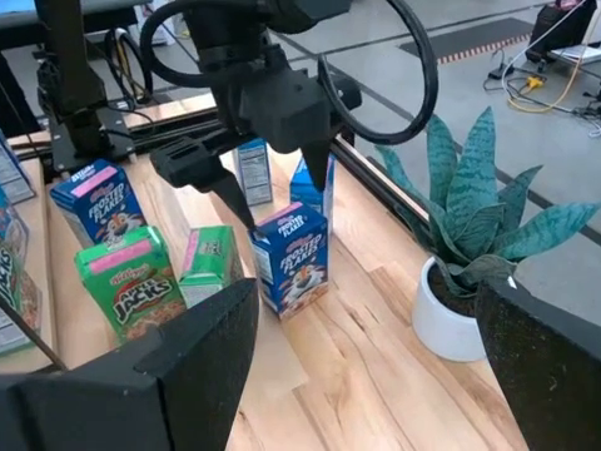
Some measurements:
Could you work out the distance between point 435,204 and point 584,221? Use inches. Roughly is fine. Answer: The distance from point 435,204 to point 584,221 is 5 inches.
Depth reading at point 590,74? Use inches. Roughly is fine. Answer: In this image, the depth of point 590,74 is roughly 113 inches.
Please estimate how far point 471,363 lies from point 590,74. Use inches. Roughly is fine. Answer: The vector from point 471,363 to point 590,74 has a length of 135 inches.
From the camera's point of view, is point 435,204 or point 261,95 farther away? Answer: Of point 261,95 and point 435,204, the one sitting further away is point 435,204.
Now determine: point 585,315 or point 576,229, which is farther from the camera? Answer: Looking at point 585,315 and point 576,229, the one further back is point 585,315.
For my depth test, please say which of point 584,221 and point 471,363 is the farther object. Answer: Of point 584,221 and point 471,363, the camera is farther from point 471,363.
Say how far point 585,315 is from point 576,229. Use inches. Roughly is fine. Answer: From point 585,315 to point 576,229 it is 57 inches.
